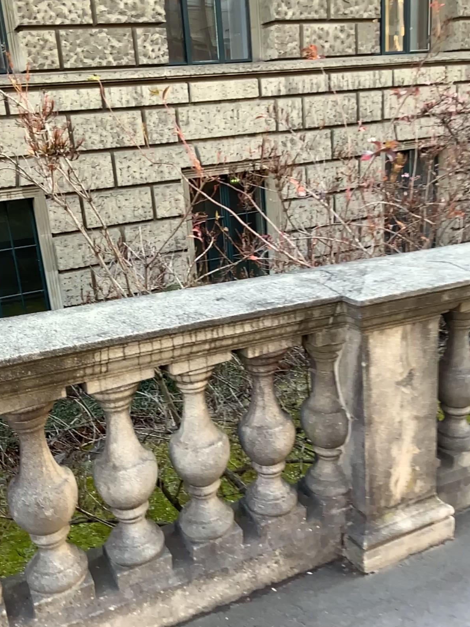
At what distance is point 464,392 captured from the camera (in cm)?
249

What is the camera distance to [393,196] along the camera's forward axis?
8.17ft

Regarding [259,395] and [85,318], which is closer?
[85,318]

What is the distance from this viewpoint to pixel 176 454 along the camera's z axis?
2.00 m

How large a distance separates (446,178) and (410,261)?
0.71 metres

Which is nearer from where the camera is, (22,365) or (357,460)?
(22,365)

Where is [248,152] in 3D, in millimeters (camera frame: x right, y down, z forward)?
(66, -817, 3165)

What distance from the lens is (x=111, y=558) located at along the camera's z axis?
6.38ft

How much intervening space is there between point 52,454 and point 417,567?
135 cm

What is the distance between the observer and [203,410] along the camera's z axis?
202cm

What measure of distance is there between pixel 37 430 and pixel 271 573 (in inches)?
38.8

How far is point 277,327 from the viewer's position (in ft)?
6.28

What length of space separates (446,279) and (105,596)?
146 cm

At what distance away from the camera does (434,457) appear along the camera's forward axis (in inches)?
99.5

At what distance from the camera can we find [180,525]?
2.12 meters

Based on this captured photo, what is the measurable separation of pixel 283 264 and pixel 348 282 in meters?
0.47

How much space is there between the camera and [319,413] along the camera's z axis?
2.24m

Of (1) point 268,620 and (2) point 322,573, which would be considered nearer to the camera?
(1) point 268,620

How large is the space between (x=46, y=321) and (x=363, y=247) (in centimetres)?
120

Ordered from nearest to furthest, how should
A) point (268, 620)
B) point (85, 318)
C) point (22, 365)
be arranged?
1. point (22, 365)
2. point (85, 318)
3. point (268, 620)

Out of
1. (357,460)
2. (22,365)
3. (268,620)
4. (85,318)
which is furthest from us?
(357,460)

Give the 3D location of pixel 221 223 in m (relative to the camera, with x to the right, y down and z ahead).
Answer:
(-0.06, -0.40, 2.77)

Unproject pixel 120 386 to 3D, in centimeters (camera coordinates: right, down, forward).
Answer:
(-33, 21, 181)
